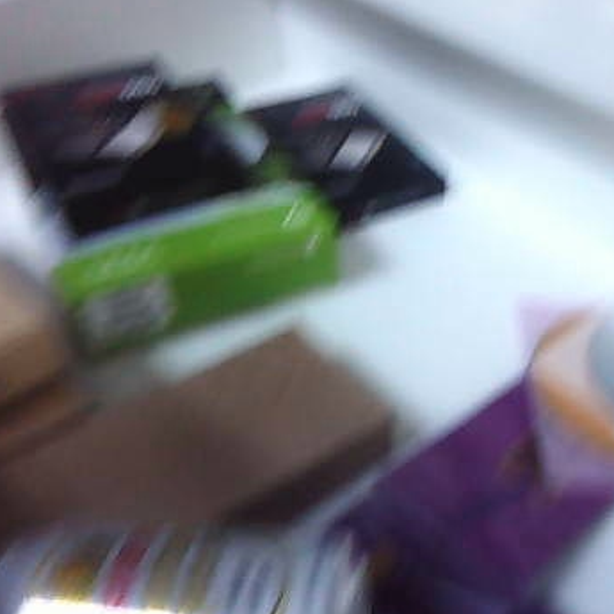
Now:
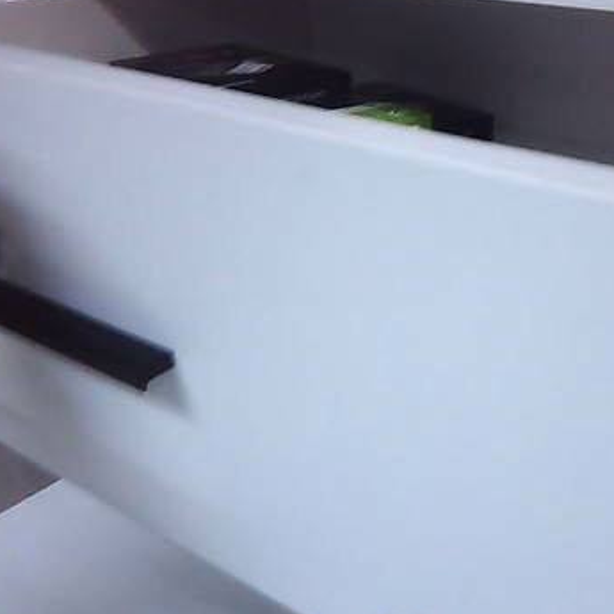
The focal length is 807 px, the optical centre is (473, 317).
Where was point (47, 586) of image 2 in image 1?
hidden
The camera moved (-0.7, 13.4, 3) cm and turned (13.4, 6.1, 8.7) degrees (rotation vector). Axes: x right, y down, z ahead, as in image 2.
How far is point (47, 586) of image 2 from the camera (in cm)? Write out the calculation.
In image 1: hidden, so can't triangulate
Estimated depth ~ 45.8 cm
